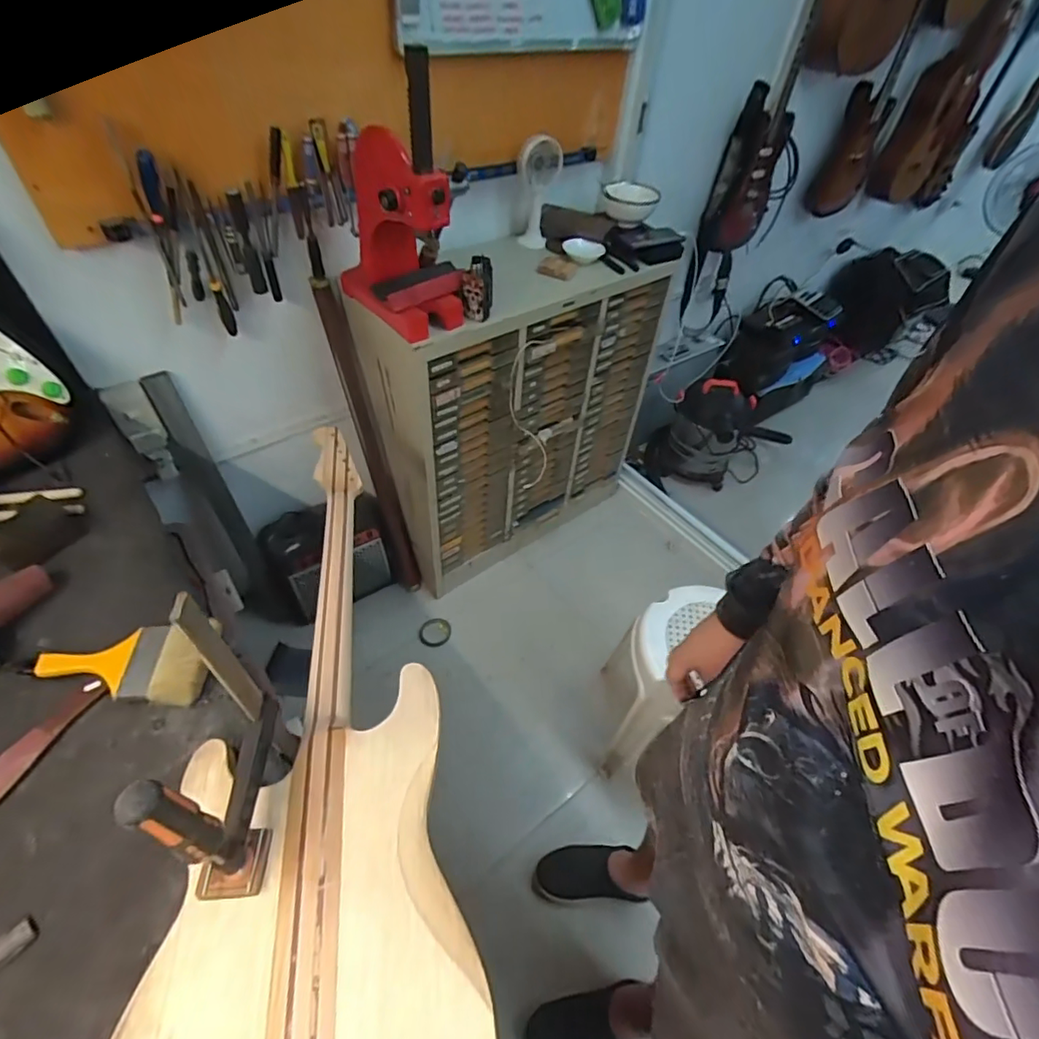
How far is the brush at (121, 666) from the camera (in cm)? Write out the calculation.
Opposite edges: (37, 655), (206, 681)
Actual size parallel to the image plane: about 21.7 cm
Size in pixels = sqrt((206 - 37)^2 + (681 - 655)^2) = 171 px
Focal length: about 530 px
Depth = focal length * actual size / size in pixels = 530 * 21.7 / 171 = 67.3 cm
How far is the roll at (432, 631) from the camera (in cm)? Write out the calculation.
Opposite edges: (417, 632), (451, 632)
Actual size parallel to the image plane: about 10.2 cm
Size in pixels = 451 - 417 = 34 px
Depth = focal length * actual size / size in pixels = 530 * 10.2 / 34 = 159.0 cm
